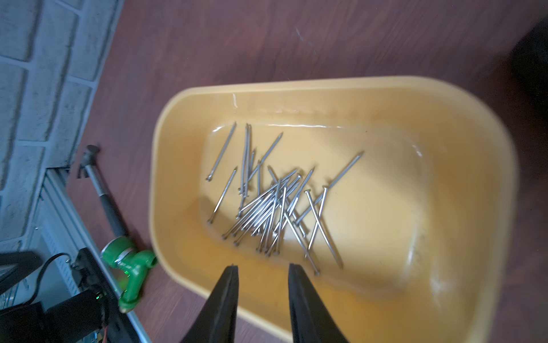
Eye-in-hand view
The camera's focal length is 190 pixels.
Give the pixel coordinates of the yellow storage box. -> [154, 208]
